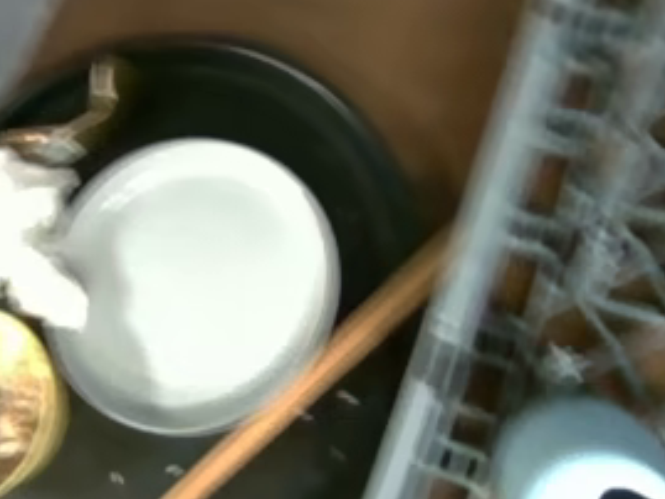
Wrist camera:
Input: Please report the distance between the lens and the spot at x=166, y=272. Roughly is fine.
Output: Approximately 0.51 m
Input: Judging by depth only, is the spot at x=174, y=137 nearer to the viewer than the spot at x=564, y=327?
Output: Nope
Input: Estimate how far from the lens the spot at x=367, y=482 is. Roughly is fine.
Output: Approximately 0.45 m
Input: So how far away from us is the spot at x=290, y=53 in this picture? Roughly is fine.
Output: Approximately 0.55 m
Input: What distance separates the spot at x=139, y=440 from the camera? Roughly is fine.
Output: Approximately 0.49 m
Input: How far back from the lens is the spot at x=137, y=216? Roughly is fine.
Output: Approximately 0.53 m
